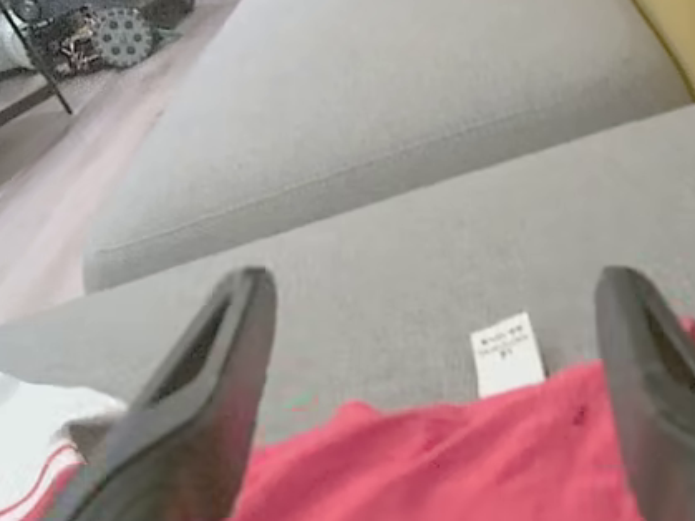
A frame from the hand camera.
From the camera's point of view, is pixel (145, 55) or pixel (410, 282) farther away?
Answer: pixel (145, 55)
Is pixel (553, 67) set back farther from the camera than pixel (264, 116)? Return a boolean.
Answer: False
Compared with pixel (130, 73), is pixel (571, 274) farther from the camera? Return a boolean.
Answer: False
